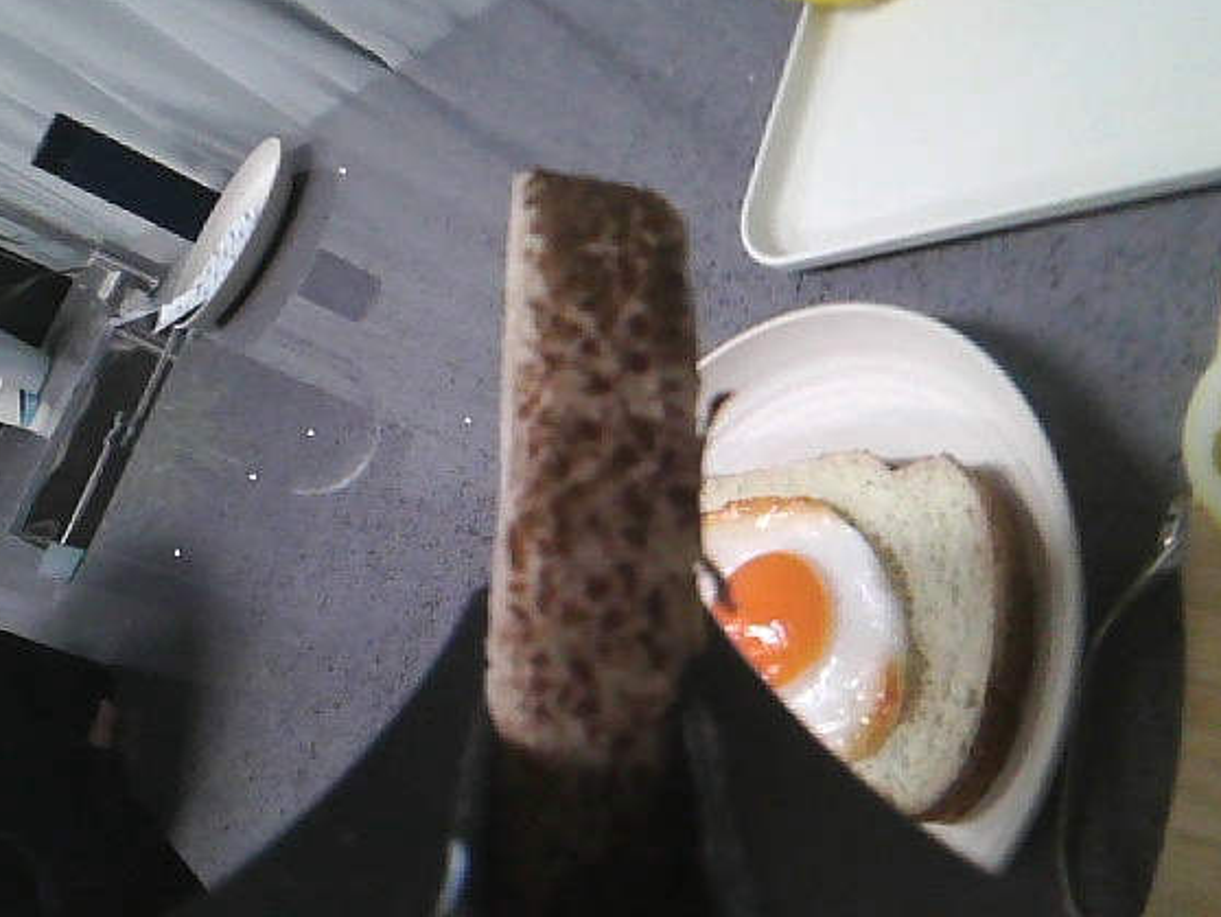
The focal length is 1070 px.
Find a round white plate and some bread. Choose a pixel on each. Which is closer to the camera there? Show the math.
Round white plate: at (876, 379), depth ≈ 32.5 cm
Bread: at (944, 535), depth ≈ 26.9 cm
Comparison: 26.9 < 32.5
Closer: bread
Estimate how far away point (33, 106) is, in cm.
132.8
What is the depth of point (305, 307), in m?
0.863
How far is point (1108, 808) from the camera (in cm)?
22.9
